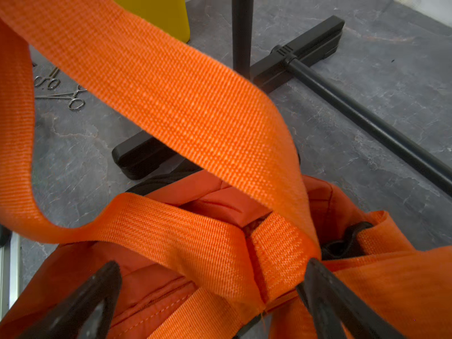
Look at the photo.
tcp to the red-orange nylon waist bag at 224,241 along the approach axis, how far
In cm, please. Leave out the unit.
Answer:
2.1
